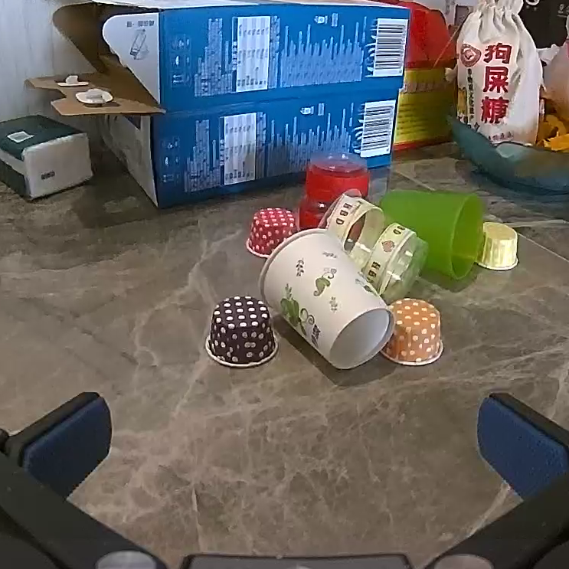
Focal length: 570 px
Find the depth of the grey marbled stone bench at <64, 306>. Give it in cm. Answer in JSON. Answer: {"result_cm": 42.4}
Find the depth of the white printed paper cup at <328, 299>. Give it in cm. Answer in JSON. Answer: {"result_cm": 35.9}
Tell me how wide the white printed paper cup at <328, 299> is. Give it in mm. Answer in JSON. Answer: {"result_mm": 57}
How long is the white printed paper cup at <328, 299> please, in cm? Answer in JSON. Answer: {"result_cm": 9.8}
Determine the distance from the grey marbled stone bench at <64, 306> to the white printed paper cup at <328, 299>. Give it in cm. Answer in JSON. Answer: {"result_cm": 21.3}
